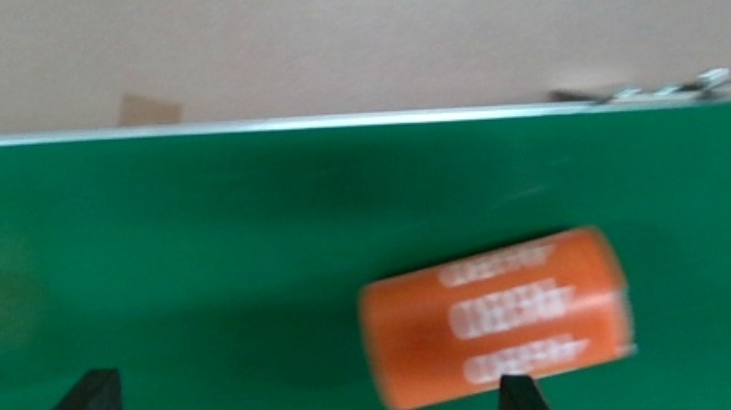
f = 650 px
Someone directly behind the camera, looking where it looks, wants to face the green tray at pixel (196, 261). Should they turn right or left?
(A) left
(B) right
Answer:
A
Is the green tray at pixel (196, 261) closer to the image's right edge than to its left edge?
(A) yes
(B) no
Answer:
B
